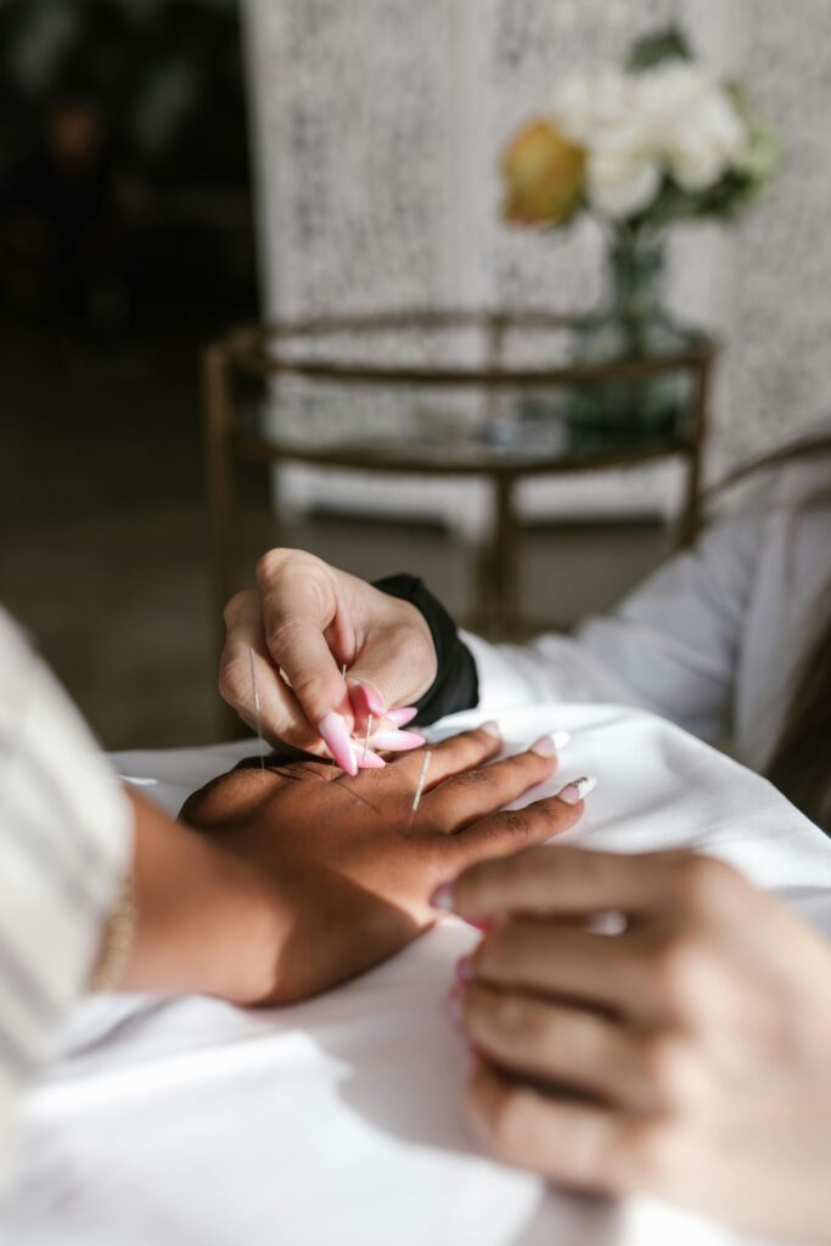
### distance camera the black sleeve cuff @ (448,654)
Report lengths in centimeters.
94.3 cm

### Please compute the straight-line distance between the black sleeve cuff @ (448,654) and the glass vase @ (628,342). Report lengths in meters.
0.879 m

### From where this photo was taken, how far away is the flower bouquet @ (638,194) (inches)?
63.1 in

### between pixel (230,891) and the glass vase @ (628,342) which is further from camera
the glass vase @ (628,342)

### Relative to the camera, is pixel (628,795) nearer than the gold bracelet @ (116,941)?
no

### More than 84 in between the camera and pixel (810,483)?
no

